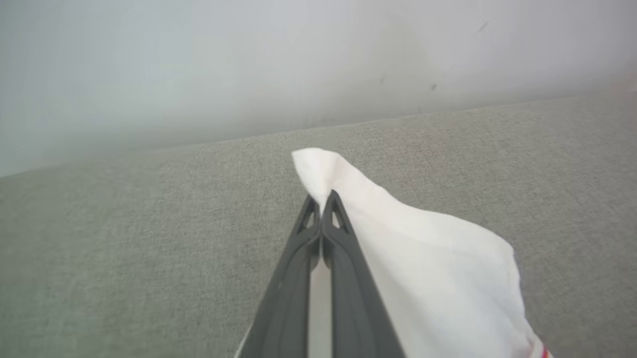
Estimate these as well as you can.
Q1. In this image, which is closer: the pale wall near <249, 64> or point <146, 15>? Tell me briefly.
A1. Point <146, 15> is nearer.

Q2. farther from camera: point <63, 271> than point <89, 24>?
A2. no

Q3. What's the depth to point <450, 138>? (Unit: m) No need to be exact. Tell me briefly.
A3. Roughly 0.20 meters.

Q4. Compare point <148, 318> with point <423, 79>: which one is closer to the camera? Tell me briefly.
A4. Should be point <148, 318>.

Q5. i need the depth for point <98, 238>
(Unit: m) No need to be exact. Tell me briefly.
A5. Approximately 0.15 meters.

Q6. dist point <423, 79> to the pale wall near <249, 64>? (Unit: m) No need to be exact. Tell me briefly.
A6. I'd say 0.23 meters.

